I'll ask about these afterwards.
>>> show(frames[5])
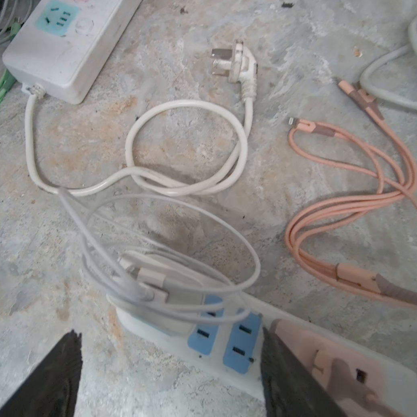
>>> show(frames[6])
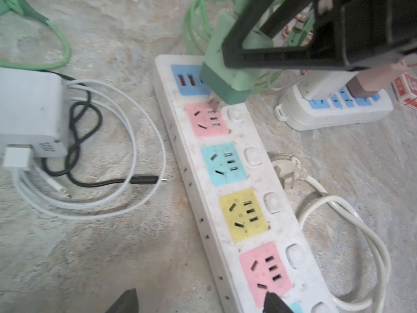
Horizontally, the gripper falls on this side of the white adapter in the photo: right
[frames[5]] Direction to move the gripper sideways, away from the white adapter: right.
